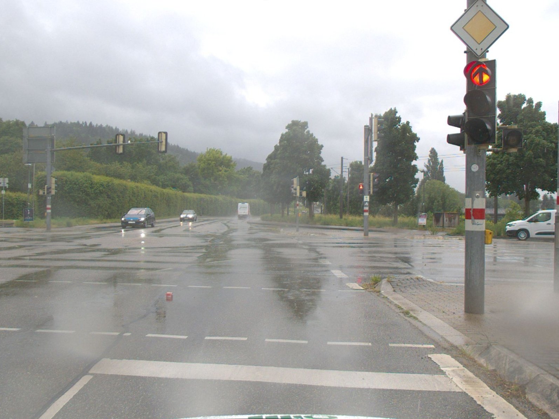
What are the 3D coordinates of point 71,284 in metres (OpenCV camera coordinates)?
(-3.91, 1.35, 10.52)

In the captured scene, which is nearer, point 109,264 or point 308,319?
point 308,319

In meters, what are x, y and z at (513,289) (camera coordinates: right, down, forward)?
(4.40, 1.44, 10.74)

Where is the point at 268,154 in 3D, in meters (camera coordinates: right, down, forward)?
(-1.30, -6.08, 65.72)

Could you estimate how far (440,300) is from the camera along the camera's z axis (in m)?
9.01

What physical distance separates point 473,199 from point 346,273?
514cm

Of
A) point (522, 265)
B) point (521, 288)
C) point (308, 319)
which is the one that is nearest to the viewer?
point (308, 319)

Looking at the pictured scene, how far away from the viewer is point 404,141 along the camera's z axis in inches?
1793

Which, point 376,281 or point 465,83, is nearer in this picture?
point 465,83

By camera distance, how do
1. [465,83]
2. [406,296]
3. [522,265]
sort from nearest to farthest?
[465,83] < [406,296] < [522,265]

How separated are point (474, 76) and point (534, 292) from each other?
14.1ft

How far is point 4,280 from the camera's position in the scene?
11175 millimetres

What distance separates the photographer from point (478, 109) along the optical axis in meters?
7.98

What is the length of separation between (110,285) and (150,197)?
61.6 metres

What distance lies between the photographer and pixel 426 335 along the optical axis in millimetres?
6674

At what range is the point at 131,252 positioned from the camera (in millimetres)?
18674

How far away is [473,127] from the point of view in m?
8.11

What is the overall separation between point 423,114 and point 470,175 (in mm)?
1088

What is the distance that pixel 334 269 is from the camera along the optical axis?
44.0 ft

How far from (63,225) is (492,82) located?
37800mm

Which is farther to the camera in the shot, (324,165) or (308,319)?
(324,165)

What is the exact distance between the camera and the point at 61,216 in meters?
48.3

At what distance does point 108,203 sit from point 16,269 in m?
41.0
